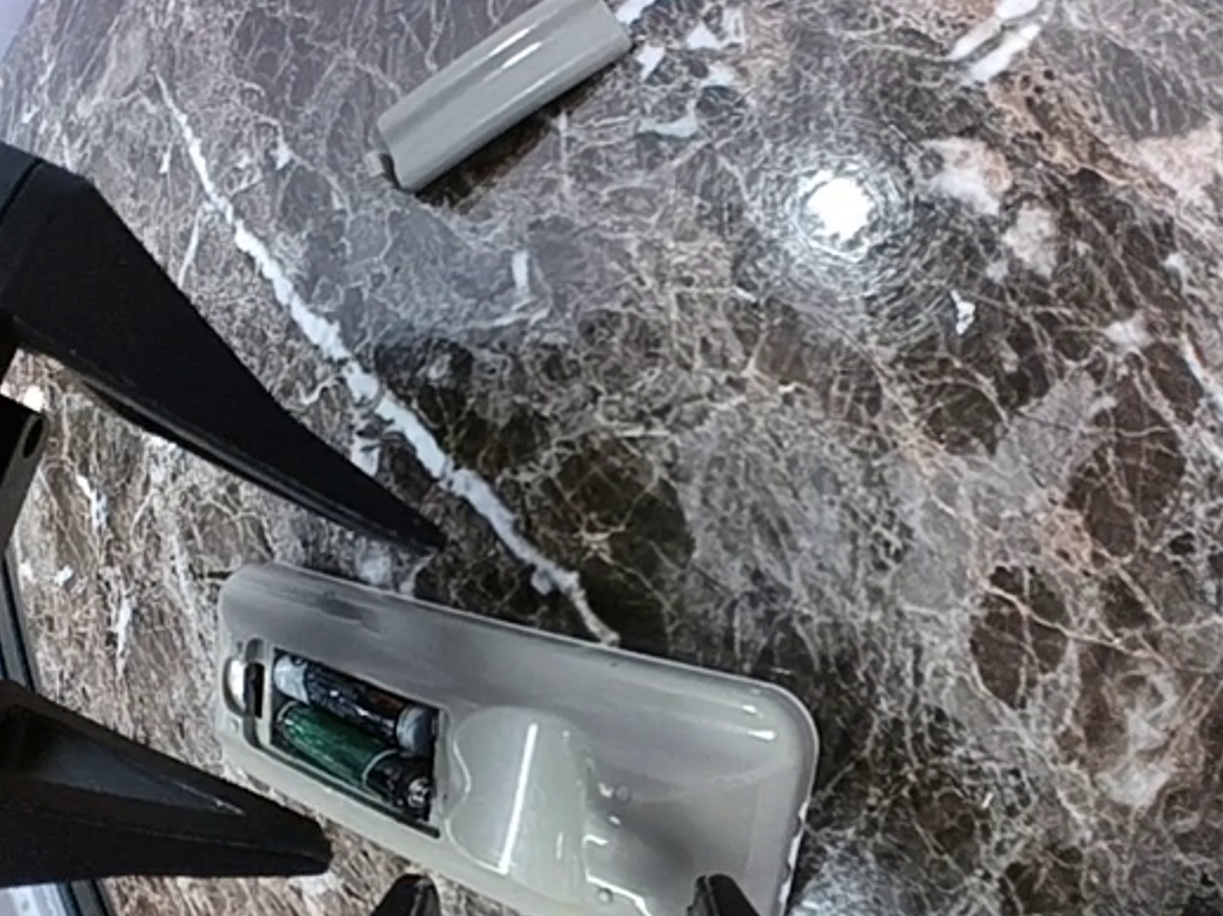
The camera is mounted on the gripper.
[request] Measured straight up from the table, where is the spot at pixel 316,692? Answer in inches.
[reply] 0.8 inches
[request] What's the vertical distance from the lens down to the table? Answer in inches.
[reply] 4.8 inches
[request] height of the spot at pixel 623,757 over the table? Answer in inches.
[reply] 1.1 inches
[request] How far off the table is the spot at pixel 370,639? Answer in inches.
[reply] 0.8 inches
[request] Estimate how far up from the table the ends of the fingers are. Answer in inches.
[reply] 1.6 inches
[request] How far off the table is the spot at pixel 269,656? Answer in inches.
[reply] 0.8 inches
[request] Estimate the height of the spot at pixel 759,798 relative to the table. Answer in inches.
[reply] 1.0 inches
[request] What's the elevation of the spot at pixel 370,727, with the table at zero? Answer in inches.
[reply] 0.8 inches
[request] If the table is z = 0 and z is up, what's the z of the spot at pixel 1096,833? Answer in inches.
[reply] 0.0 inches
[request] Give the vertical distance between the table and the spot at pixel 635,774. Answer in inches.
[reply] 1.1 inches
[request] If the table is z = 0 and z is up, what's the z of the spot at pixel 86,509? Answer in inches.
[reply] 0.0 inches
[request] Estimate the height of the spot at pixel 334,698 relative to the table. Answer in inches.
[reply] 0.8 inches
